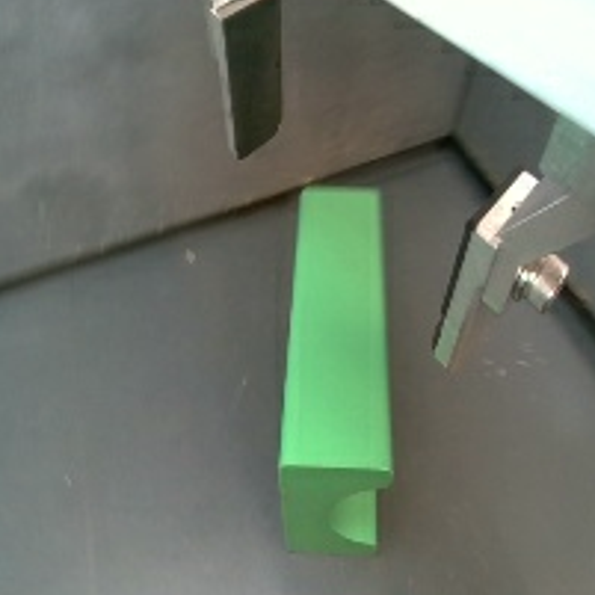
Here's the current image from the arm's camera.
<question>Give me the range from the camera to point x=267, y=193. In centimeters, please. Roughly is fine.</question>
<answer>29 centimeters</answer>
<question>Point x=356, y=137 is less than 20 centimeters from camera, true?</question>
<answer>No</answer>
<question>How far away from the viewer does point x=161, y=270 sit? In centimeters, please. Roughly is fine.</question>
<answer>27 centimeters</answer>
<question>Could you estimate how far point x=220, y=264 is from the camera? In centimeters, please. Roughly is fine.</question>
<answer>27 centimeters</answer>
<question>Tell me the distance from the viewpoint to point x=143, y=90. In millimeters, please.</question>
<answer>266 millimeters</answer>
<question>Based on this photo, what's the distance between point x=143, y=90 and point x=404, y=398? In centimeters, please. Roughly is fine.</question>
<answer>19 centimeters</answer>
